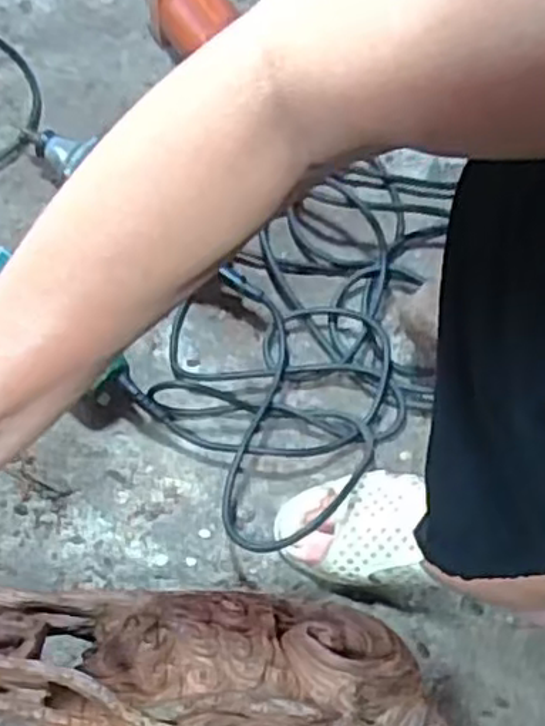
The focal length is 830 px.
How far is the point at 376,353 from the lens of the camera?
0.730 metres

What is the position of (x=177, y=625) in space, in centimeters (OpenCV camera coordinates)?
(-4.9, 13.6, 40.9)

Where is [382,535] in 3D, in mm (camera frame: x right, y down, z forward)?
(80, 129, 607)

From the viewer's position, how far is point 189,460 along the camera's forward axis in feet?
2.240

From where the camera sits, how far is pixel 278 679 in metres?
0.391

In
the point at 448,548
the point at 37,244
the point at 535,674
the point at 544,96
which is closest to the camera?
the point at 544,96

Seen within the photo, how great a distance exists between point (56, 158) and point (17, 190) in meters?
0.051

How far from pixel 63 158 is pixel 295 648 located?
1.701 ft

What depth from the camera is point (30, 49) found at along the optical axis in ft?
2.880

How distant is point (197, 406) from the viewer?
0.710 metres

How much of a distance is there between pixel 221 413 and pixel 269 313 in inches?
3.97

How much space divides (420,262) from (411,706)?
437 millimetres

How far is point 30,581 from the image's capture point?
24.17 inches

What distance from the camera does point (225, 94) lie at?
1.034 ft

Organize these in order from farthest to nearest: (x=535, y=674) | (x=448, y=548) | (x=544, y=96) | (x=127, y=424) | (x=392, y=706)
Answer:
(x=127, y=424) > (x=535, y=674) > (x=448, y=548) > (x=392, y=706) > (x=544, y=96)

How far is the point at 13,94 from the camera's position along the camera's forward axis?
2.786ft

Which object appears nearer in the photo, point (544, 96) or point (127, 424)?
point (544, 96)

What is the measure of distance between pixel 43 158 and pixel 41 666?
22.10 inches

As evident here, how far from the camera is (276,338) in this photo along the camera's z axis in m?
0.743

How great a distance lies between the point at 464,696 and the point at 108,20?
2.400 feet

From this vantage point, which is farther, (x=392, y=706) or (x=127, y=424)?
(x=127, y=424)

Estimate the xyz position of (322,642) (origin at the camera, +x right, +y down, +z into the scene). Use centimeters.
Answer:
(2.7, 14.7, 42.0)

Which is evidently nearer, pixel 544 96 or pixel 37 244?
pixel 544 96
